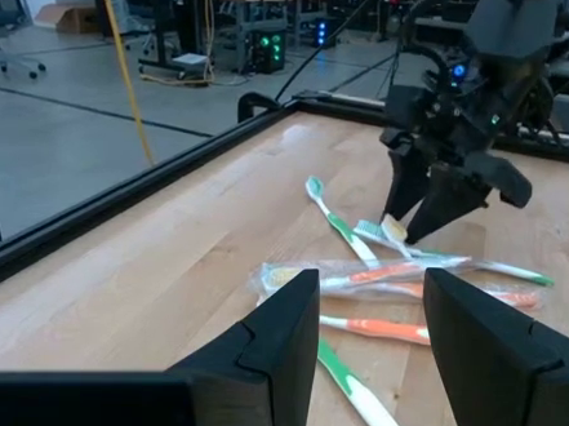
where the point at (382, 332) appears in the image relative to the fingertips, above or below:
below
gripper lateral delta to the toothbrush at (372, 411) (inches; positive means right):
0.5
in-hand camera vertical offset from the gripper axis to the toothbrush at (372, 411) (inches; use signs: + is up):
-5.3
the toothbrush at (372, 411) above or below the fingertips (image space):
below
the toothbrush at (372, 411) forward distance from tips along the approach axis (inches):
3.5
